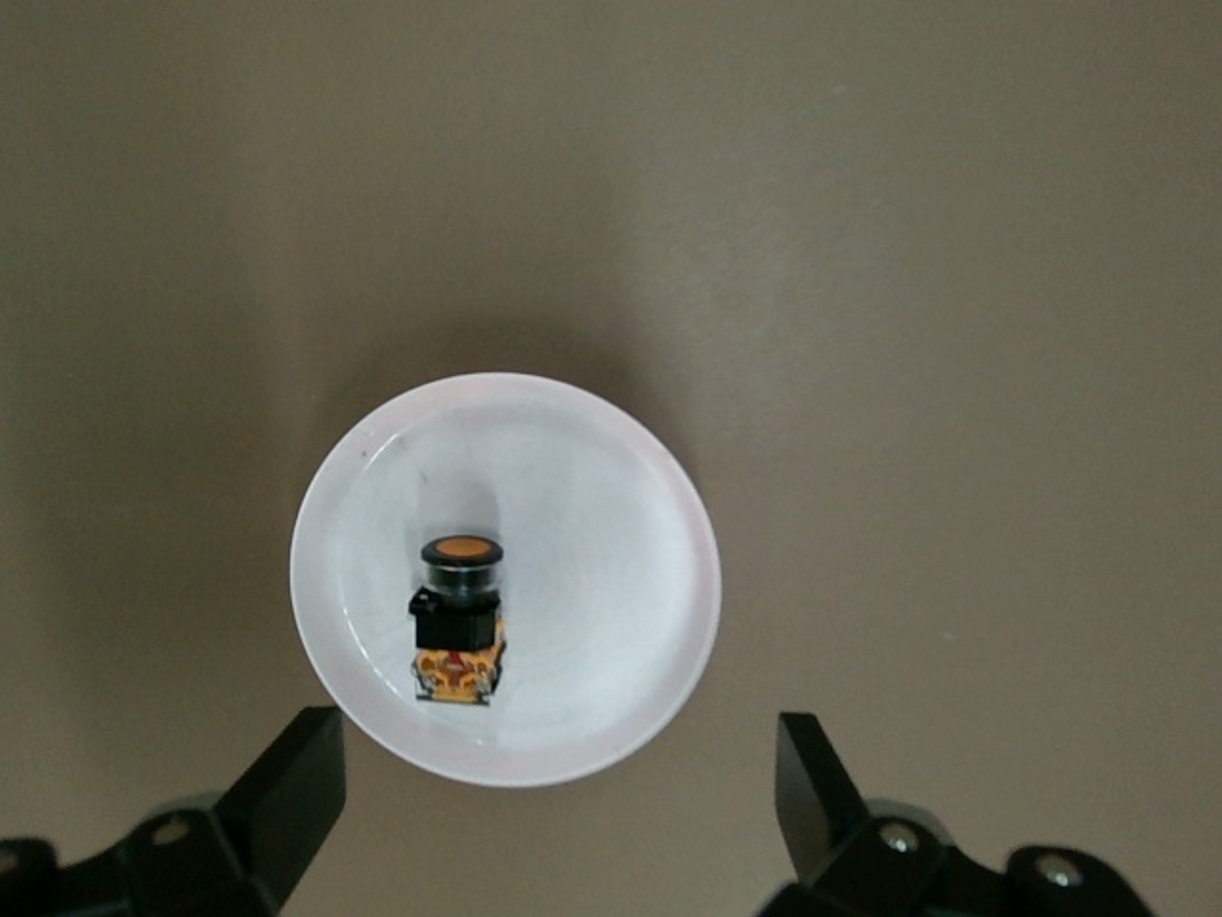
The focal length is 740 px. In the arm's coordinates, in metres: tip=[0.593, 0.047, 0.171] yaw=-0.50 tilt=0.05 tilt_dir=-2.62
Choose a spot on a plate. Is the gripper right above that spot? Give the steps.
Plate: at (527, 463)
Spot straight below the gripper: (596, 540)
Offset right in the picture ~ -0.029 m
Offset up in the picture ~ 0.034 m
Picture right, in the arm's axes = (cos(yaw), sin(yaw)) = (cos(-0.50), sin(-0.50)) = (0.878, -0.479)
Picture up, in the arm's axes = (-sin(yaw), cos(yaw)) = (0.479, 0.878)
Move = offset right * picture right + offset up * picture up = -0.029 * (0.878, -0.479) + 0.034 * (0.479, 0.878) = (-0.009, 0.044) m
New position = tip + move = (0.593, 0.047) + (-0.009, 0.044) = (0.584, 0.091) m
Length of the move = sqrt((-0.009)**2 + 0.044**2) = 0.045 m
Lined up (within 0.02 m)? 0.045 >= 0.02, so no
